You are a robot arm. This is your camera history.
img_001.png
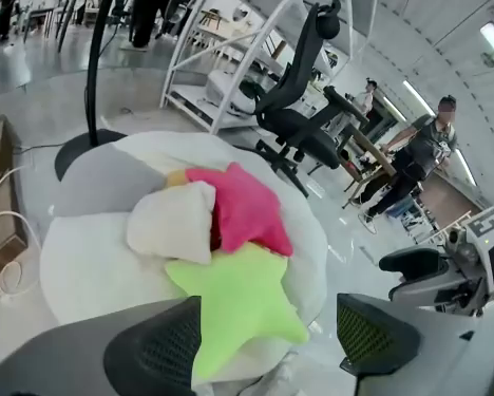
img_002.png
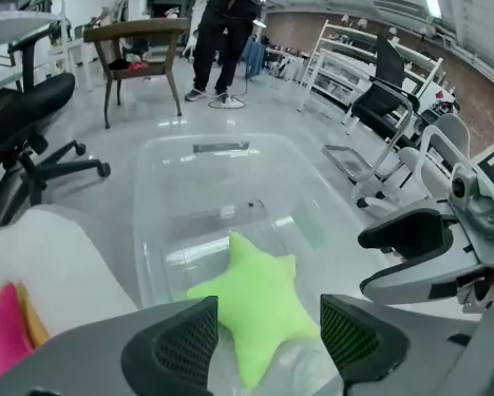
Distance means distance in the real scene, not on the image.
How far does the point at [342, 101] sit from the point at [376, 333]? 452 cm
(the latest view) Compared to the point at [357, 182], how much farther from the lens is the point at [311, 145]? 28 cm
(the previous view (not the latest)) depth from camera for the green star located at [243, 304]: 26 cm
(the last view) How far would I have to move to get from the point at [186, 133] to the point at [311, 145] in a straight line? 97 cm
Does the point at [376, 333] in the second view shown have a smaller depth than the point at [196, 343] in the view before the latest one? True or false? True
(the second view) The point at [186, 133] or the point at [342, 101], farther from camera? The point at [342, 101]
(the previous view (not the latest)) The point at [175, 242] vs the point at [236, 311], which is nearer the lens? The point at [236, 311]
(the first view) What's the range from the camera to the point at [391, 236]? 204 cm
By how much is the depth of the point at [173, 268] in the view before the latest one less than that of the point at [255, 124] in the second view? 98 cm
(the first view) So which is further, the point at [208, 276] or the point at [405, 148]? The point at [405, 148]
